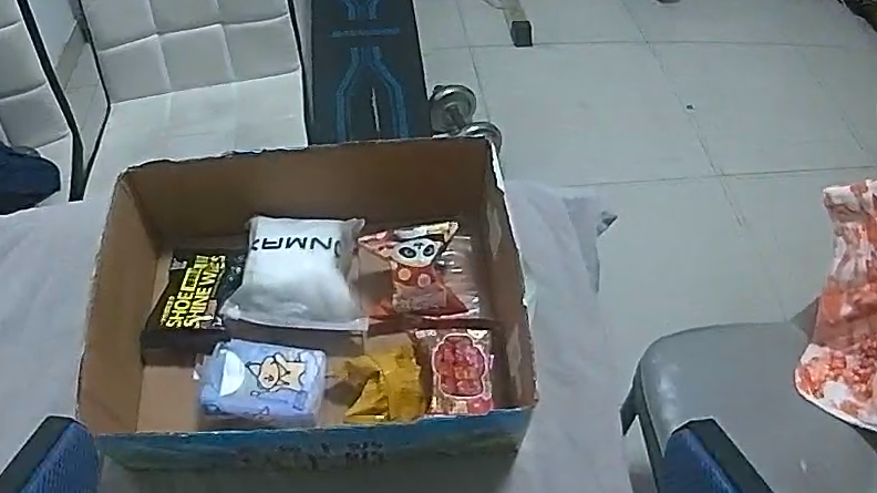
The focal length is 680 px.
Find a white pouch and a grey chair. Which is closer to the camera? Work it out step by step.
White pouch: at (297, 274), depth ≈ 58.4 cm
Grey chair: at (740, 394), depth ≈ 88.7 cm
Comparison: 58.4 < 88.7
Answer: white pouch
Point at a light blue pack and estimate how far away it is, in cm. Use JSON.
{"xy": [262, 382], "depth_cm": 54.3}
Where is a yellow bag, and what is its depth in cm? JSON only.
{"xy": [383, 379], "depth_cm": 53.2}
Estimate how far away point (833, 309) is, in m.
0.876
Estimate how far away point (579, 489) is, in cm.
52.9
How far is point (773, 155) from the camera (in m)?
1.737
